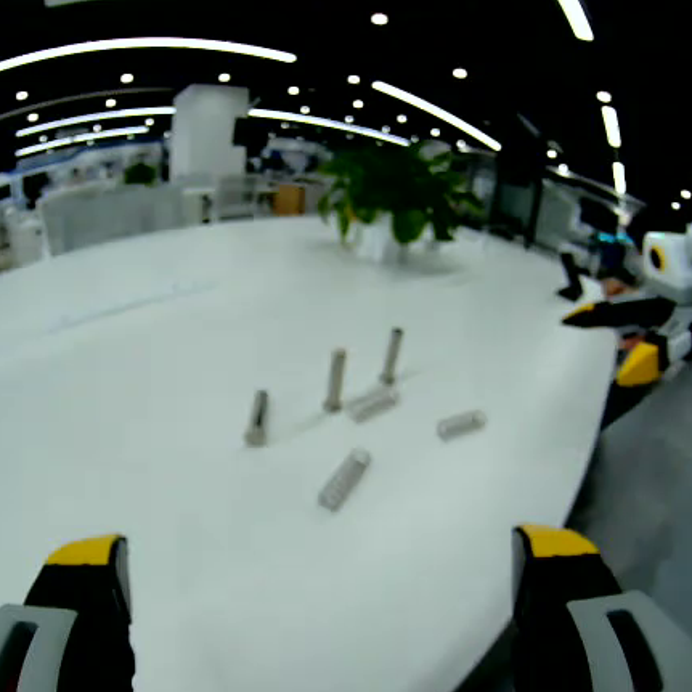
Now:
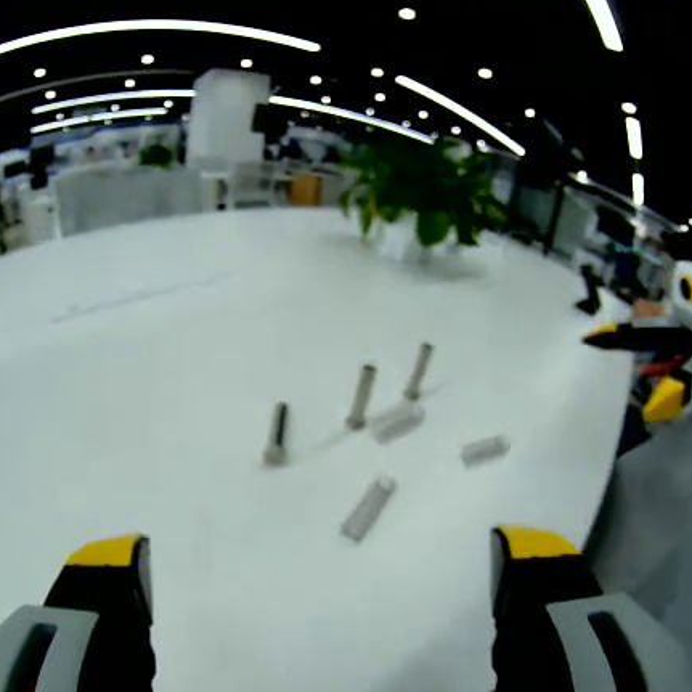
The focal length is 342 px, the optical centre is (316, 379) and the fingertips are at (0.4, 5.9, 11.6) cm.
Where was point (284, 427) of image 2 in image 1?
[264, 410]
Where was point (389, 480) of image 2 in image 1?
[364, 454]
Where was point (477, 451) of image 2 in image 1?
[453, 426]
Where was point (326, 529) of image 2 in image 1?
[303, 501]
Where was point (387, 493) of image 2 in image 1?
[363, 466]
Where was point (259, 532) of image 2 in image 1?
[239, 507]
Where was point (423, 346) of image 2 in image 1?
[393, 331]
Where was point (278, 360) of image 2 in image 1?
[257, 358]
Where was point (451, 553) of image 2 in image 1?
[430, 521]
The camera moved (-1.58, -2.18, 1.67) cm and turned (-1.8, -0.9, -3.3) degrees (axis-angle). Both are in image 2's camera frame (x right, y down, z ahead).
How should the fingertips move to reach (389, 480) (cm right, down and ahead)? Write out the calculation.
Same point in image 1: (364, 454)
Lens distortion: too large to triangulate
Depth by eye ~ 23.5 cm
Right of the camera ~ 5.3 cm
Down from the camera ~ 7.3 cm
Offset = (right, down, depth) - fingertips = (5.3, 7.3, 23.5) - (0.4, 5.9, 11.6) = (4.9, 1.4, 11.9) cm
Is that point where the fingertips would close? no
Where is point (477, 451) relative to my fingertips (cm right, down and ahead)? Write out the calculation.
Same point in image 1: (453, 426)
Lens distortion: too large to triangulate
Depth by eye ~ 26.1 cm
Right of the camera ~ 13.6 cm
Down from the camera ~ 6.1 cm
Offset = (right, down, depth) - fingertips = (13.6, 6.1, 26.1) - (0.4, 5.9, 11.6) = (13.2, 0.2, 14.5) cm
Is that point where the fingertips would close? no
